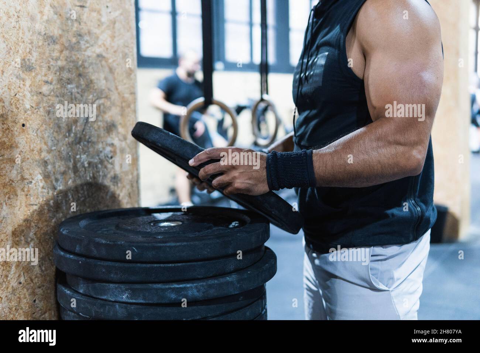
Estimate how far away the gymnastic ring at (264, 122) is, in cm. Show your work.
Endpoints: (265, 98), (265, 148)
Actual size ≈ 27.1 cm
Apparent size = 148 − 98 = 50 px
Focal length ≈ 460 px
Distance = focal length × actual size / apparent size = 460 × 27.1 / 50 = 249.3 cm
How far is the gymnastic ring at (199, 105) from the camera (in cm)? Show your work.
Endpoints: (180, 122), (237, 122)
Actual size ≈ 26.4 cm
Apparent size = 237 − 180 = 57 px
Distance = focal length × actual size / apparent size = 460 × 26.4 / 57 = 213.1 cm
